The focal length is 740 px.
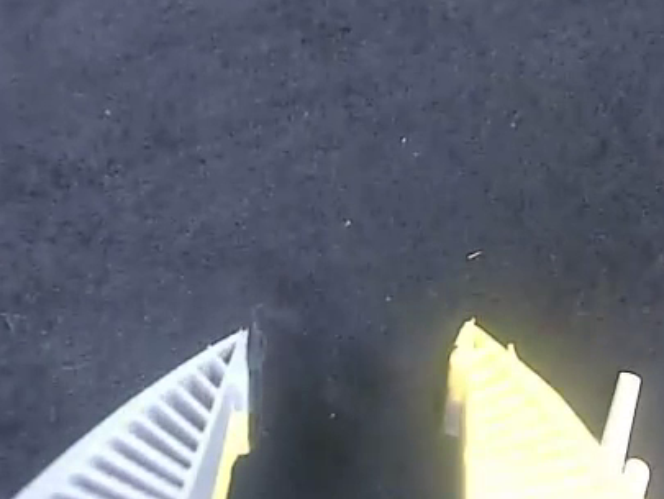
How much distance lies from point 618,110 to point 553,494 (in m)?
0.08

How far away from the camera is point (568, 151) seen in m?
0.14

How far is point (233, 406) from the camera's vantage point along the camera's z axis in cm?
11.1

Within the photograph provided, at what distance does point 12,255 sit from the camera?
135mm

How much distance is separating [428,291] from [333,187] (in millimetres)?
28

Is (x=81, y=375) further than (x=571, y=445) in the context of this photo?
Yes

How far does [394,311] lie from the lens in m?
0.14

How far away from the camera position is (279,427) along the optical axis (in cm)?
14.8

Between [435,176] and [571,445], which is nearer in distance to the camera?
[571,445]

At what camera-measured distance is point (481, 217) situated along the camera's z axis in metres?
0.14

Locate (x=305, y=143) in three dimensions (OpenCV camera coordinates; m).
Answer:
(-0.005, -0.019, 0.134)

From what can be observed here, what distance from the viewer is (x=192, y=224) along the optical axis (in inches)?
5.36

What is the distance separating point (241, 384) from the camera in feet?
0.38

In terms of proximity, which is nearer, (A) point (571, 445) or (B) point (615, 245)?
(A) point (571, 445)

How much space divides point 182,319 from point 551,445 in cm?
7.2

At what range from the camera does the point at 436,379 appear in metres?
0.15

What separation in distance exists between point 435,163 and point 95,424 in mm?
82

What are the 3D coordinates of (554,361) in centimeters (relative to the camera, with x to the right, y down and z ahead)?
(4.5, 2.3, 15.1)

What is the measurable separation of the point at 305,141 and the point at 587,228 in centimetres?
5.7

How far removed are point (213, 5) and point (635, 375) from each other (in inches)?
4.31

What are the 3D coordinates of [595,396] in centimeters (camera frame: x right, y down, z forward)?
(5.4, 3.0, 15.4)
